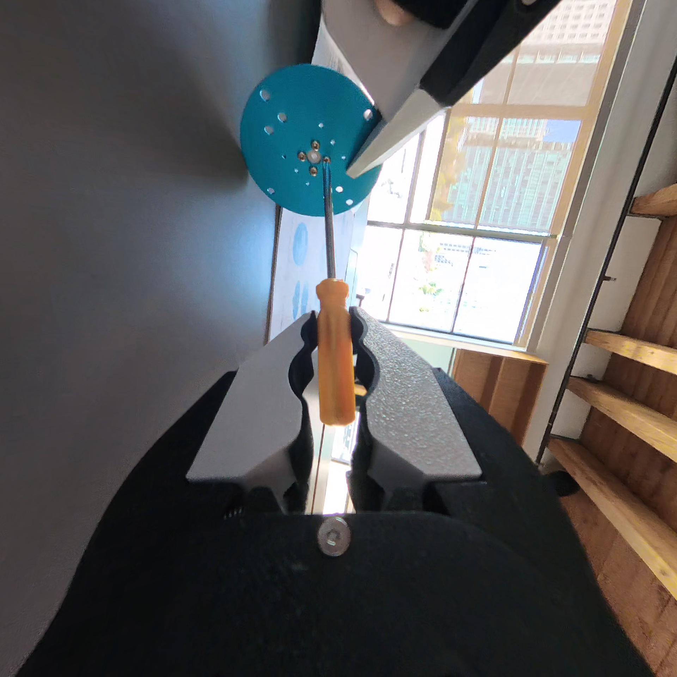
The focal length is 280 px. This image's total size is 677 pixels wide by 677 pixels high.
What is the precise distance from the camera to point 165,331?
0.422 ft

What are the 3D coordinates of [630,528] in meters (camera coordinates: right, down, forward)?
(2.084, 1.352, 2.026)

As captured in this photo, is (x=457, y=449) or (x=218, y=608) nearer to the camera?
(x=218, y=608)

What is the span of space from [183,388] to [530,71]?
4285 millimetres

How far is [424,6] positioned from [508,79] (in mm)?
4120

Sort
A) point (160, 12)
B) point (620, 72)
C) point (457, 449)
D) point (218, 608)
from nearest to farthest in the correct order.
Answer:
1. point (218, 608)
2. point (457, 449)
3. point (160, 12)
4. point (620, 72)

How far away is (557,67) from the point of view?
276.9 cm

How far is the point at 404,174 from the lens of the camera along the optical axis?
3.293m

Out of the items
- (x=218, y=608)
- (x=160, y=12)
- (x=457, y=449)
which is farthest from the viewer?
(x=160, y=12)

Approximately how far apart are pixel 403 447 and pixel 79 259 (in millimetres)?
113

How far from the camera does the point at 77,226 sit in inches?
3.44

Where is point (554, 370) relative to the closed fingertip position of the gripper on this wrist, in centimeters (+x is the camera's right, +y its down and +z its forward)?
(231.2, 35.0, 288.0)

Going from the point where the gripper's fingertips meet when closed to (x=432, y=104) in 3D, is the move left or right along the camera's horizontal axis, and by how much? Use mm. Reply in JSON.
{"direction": "right", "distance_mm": 39}

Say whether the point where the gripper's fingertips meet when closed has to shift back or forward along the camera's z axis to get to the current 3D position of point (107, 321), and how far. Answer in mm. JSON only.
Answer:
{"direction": "back", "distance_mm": 51}

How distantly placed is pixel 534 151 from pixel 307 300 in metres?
3.838

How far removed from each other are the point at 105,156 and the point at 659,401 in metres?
3.528

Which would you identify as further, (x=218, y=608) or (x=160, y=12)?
(x=160, y=12)

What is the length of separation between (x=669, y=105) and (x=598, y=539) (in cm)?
386.1

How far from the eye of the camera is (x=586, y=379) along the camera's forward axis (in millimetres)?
2982

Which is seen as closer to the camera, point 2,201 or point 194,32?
point 2,201

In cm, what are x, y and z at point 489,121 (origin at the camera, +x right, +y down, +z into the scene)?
(158.7, -228.6, 299.1)

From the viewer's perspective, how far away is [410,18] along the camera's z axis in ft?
0.331

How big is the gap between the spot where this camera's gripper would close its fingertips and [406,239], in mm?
3576

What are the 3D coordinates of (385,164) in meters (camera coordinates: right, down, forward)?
(0.550, -2.053, 3.345)

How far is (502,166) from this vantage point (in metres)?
3.040

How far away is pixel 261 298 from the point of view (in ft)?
0.699

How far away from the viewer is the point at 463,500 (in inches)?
2.32
